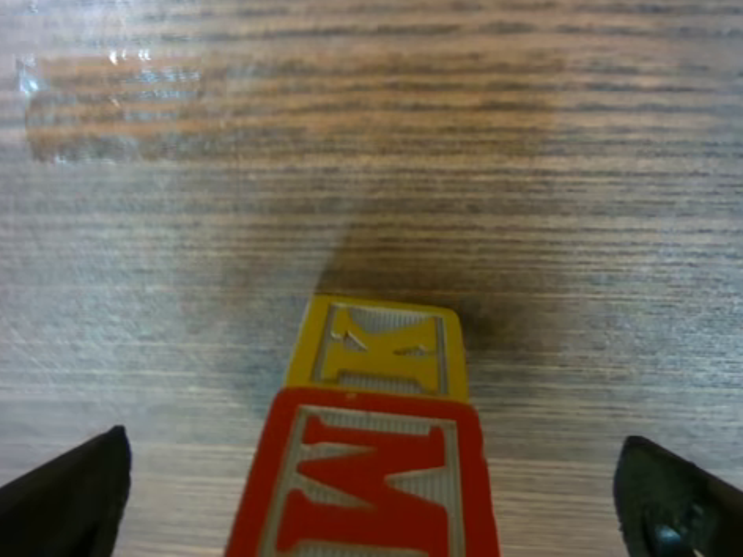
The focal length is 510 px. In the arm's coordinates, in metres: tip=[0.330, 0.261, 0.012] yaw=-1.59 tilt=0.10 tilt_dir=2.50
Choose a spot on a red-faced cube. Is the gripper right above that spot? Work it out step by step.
Red-faced cube: pixel (369, 486)
Spot straight below the gripper: (379, 379)
Offset right in the picture ≈ 0.002 m
Offset up in the picture ≈ 0.023 m (measured parallel to the ground, though from here the point appears below the landing spot)
Picture right, in the arm's axes = (cos(yaw), sin(yaw)) = (cos(-1.59), sin(-1.59)) = (-0.019, -1.000)
Picture up, in the arm's axes = (-sin(yaw), cos(yaw)) = (1.000, -0.019)
Move = offset right · picture right + offset up · picture up = 0.002 · (-0.019, -1.000) + 0.023 · (1.000, -0.019) = (0.023, -0.002) m
New position = tip + move = (0.330, 0.261) + (0.023, -0.002) = (0.353, 0.259) m
Length of the move = √(0.023² + (-0.002)²) = 0.023 m
Lined up (within 0.02 m)? 0.023 ≥ 0.02, so no
